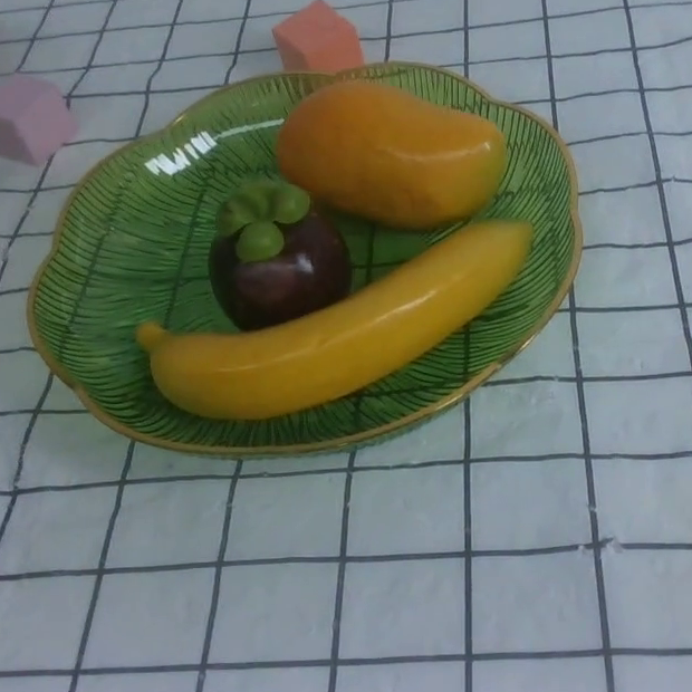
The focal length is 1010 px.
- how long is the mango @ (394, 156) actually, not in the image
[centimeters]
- 10.9 centimeters
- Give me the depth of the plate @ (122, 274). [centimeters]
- 49.5 centimeters
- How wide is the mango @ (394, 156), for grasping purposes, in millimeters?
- 61 millimeters
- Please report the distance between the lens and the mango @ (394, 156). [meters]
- 0.455 meters
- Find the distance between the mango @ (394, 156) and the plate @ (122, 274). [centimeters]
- 14.9 centimeters
